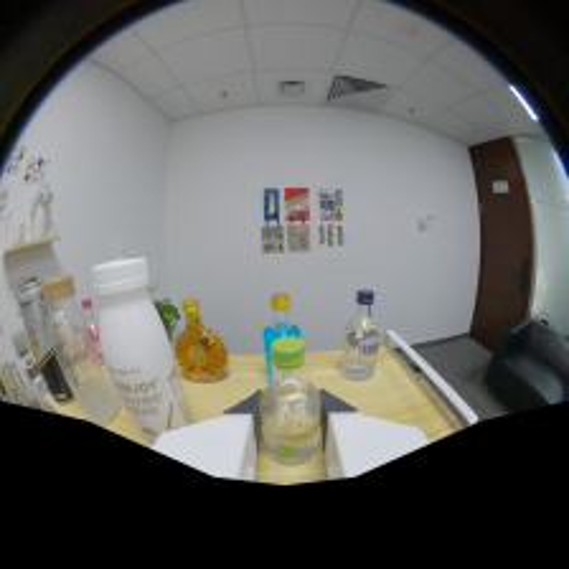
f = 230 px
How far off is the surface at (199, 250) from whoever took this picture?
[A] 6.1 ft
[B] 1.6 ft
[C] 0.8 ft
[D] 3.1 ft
A
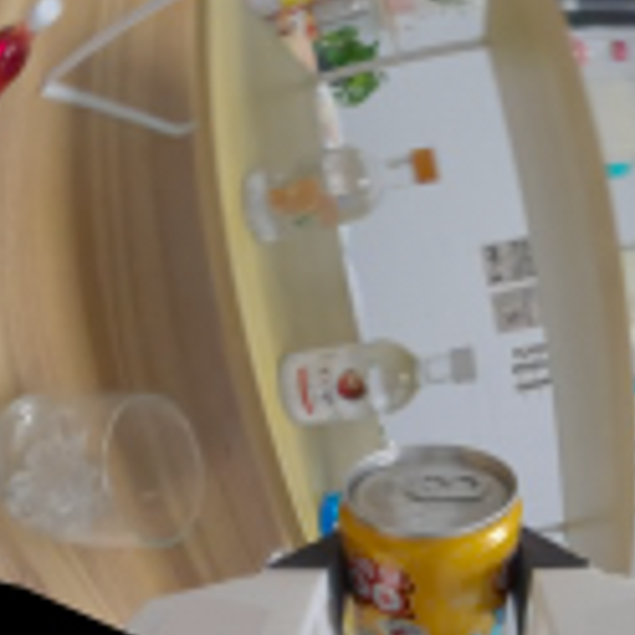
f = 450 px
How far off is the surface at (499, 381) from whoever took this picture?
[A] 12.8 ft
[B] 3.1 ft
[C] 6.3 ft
C
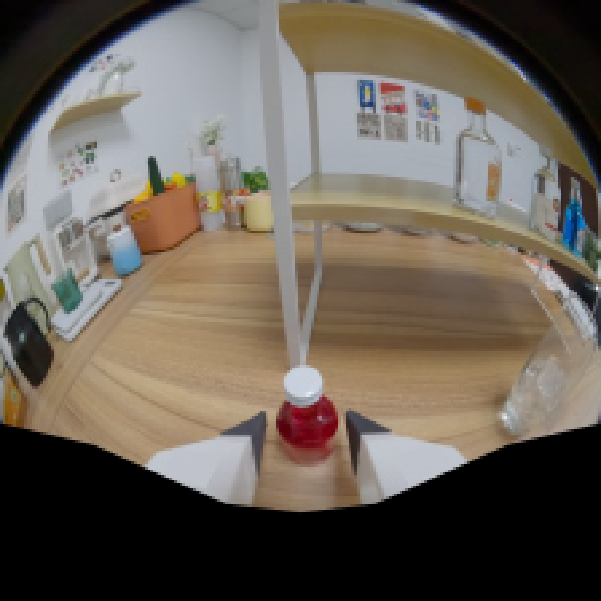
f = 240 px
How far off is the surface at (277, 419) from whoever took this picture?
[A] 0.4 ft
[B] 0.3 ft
A
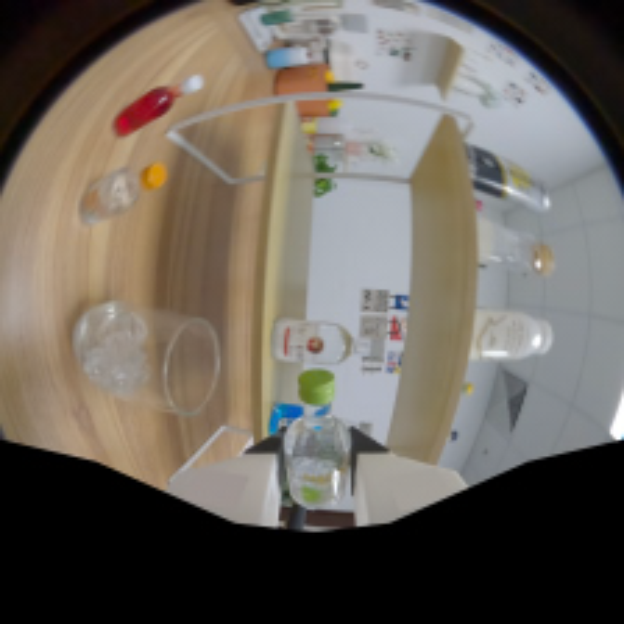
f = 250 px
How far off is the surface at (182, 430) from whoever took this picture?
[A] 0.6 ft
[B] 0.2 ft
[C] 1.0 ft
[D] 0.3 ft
C
